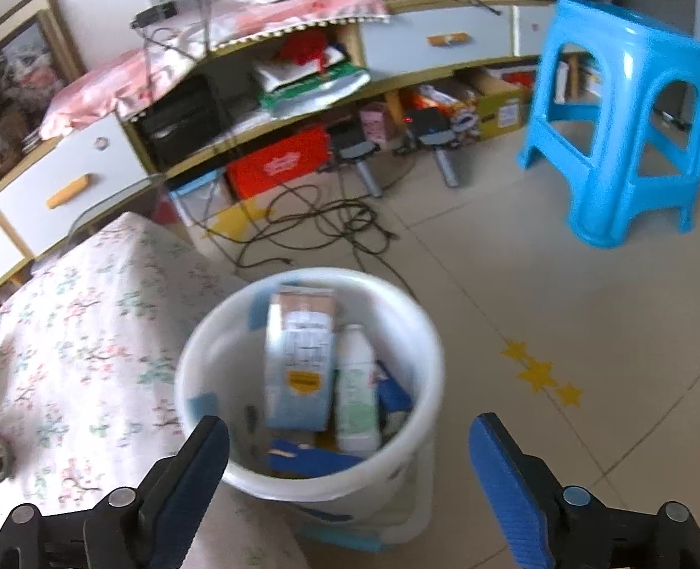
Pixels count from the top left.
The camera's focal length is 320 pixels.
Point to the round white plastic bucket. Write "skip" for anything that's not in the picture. 207,346
